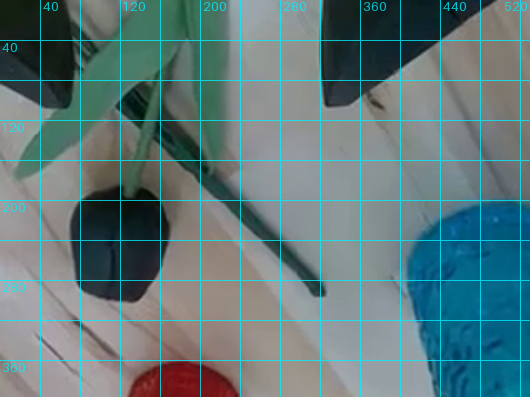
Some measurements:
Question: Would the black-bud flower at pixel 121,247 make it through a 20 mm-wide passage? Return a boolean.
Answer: false

